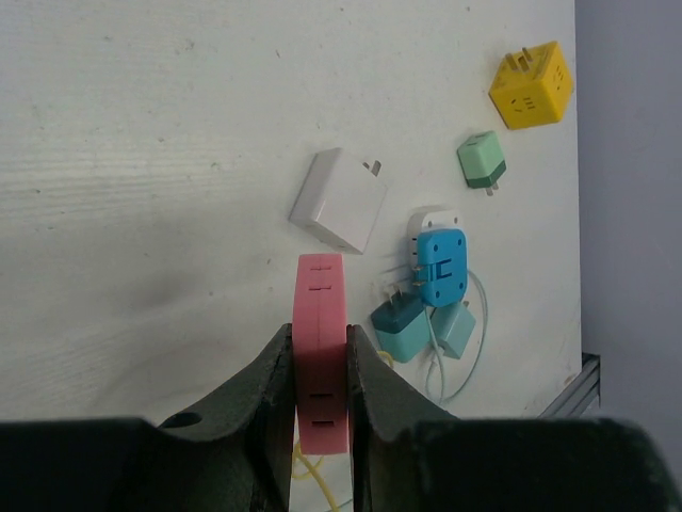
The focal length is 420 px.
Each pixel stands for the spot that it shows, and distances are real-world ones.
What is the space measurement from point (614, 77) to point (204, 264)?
67.4 centimetres

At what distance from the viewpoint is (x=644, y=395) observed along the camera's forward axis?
2.240ft

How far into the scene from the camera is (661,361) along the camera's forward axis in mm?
654

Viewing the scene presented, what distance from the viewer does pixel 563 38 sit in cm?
56.7

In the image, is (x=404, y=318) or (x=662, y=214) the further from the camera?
(x=662, y=214)

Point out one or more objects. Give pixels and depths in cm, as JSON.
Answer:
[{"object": "flat bright-pink plastic plug", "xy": [321, 289], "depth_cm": 13.9}]

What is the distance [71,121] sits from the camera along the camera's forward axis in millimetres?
199

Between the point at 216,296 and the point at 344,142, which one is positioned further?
the point at 344,142

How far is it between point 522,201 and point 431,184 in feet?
0.61

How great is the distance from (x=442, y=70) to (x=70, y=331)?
363mm

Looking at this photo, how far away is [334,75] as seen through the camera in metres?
0.30

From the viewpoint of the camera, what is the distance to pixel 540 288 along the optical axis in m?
0.56

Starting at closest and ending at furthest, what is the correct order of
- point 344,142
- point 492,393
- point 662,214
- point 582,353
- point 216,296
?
point 216,296, point 344,142, point 492,393, point 662,214, point 582,353

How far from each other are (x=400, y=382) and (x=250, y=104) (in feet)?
0.73

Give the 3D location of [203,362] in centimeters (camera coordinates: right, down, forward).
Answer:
(-8.8, 6.2, 25.1)

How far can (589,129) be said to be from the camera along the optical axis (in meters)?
0.66

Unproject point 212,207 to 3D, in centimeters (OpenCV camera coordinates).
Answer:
(-8.1, -3.1, 24.9)

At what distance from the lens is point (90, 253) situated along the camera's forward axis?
0.21 m
